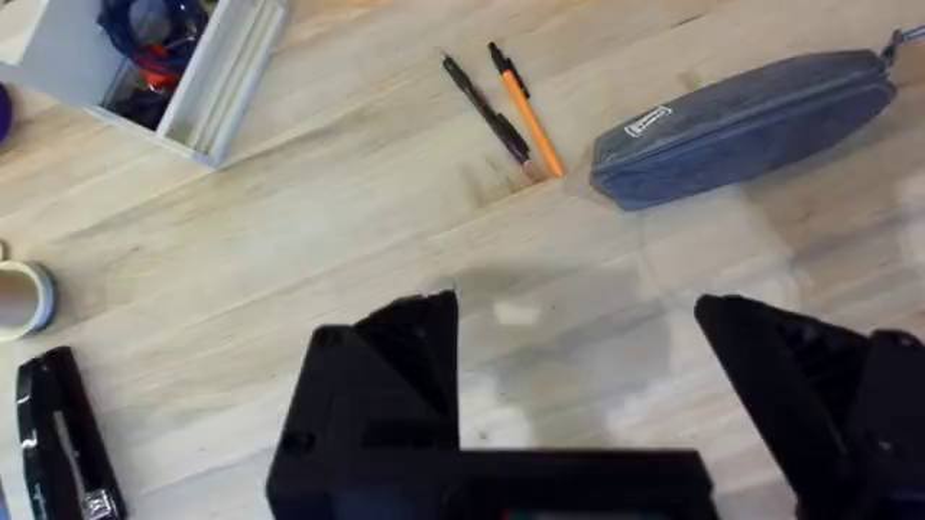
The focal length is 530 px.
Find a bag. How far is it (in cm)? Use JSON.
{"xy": [745, 123], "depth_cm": 39.1}
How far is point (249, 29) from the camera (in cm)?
51.6
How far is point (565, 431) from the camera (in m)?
0.477
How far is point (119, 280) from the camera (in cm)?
53.3
